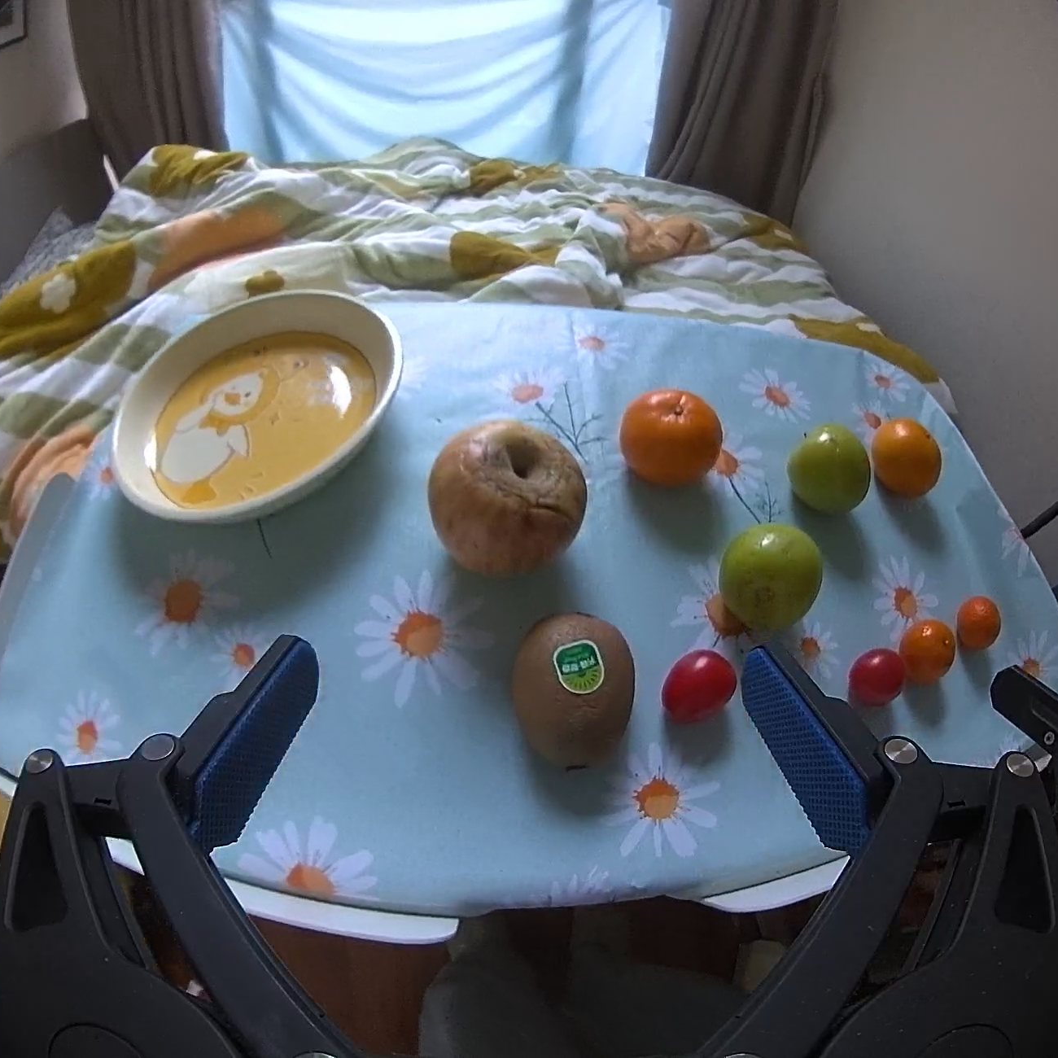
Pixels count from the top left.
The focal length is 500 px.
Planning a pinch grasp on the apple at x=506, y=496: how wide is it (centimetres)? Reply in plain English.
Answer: The real width of the apple at x=506, y=496 is roughly 6.8 centimetres.
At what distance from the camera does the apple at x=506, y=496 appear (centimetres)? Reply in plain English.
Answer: Seen from the camera, the apple at x=506, y=496 lies at a depth of 19.8 centimetres.
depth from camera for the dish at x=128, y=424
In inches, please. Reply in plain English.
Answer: Seen from the camera, the dish at x=128, y=424 lies at a depth of 9.6 inches.
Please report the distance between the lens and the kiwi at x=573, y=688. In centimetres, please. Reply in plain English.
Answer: Along the camera's viewing axis, the kiwi at x=573, y=688 is 17.9 centimetres out.
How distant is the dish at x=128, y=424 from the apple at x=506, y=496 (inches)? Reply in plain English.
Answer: The apple at x=506, y=496 and the dish at x=128, y=424 sit about 10.2 inches from each other.
